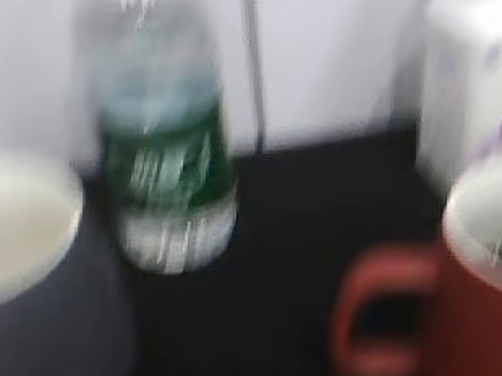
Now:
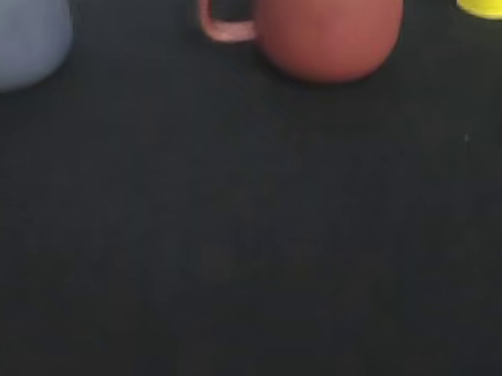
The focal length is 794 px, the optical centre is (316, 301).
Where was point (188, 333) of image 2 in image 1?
out of view
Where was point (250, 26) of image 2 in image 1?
[412, 361]
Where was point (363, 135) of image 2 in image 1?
out of view
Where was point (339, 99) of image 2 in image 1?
out of view
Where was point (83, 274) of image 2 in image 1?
out of view
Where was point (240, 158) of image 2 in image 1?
out of view
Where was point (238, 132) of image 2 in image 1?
out of view
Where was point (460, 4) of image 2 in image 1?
out of view
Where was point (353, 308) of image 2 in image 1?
out of view
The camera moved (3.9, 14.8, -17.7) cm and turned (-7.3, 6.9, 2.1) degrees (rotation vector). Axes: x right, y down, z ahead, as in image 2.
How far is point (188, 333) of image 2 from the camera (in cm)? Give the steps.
Same point in image 1: out of view, so can't triangulate
Depth ≈ 35.4 cm
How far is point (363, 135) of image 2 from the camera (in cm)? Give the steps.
Same point in image 1: out of view, so can't triangulate
Depth ≈ 44.9 cm
